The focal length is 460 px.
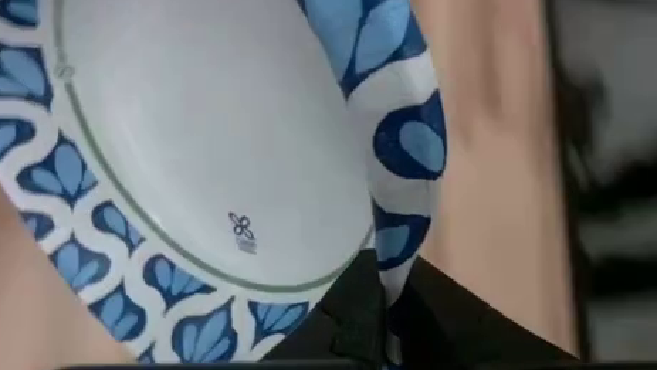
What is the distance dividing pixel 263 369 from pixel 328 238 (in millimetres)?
113

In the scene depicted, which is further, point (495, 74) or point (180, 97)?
point (495, 74)

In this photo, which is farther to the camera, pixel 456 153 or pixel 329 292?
pixel 456 153

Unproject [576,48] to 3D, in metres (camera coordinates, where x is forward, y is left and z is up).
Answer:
(0.544, -0.301, 0.165)

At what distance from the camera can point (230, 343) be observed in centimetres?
16.8

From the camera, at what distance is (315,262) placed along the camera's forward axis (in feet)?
0.503

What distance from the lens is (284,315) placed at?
6.42 inches

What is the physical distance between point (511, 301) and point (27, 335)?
0.407 metres

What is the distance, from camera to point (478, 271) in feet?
1.419

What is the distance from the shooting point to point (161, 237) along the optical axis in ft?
0.586

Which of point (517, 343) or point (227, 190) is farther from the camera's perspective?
point (227, 190)

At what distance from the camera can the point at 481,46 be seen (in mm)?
511

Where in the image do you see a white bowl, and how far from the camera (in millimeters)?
[207,145], 165 millimeters

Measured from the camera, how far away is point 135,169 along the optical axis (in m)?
0.176

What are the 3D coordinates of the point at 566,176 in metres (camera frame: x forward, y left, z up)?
(0.492, -0.262, 0.009)

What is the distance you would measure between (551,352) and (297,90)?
0.335ft

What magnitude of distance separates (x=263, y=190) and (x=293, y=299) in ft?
0.130

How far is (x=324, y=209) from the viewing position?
14.7cm
